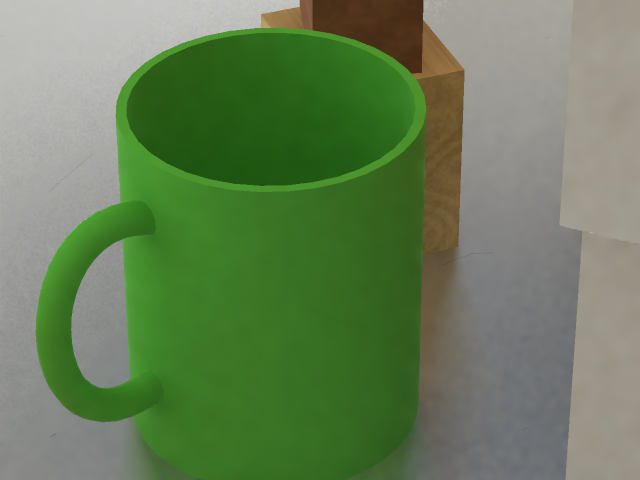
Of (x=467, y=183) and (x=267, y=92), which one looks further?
(x=467, y=183)

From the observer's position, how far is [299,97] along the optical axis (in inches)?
30.63

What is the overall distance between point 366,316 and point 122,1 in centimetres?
29.9

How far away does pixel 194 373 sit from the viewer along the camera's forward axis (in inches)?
29.11

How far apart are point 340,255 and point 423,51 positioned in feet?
0.44

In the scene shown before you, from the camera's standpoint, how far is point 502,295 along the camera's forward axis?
2.744 ft

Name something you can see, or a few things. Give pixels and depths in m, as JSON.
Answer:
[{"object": "mug", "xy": [259, 274], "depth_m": 0.712}]

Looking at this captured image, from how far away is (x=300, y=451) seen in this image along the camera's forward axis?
749 mm

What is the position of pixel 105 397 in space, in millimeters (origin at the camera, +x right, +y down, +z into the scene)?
(-61, 45, 742)

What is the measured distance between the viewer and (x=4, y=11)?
0.99 m

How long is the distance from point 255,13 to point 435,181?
172mm

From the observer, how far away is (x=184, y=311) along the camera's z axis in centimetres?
72.8

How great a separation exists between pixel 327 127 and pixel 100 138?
0.15 metres

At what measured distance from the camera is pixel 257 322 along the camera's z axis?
72.2 centimetres

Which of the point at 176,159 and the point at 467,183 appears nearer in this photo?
the point at 176,159

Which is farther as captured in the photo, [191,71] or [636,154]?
[191,71]

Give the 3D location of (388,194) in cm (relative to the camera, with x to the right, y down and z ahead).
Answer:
(1.9, -1.3, 71.5)

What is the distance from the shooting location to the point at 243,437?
2.448 feet
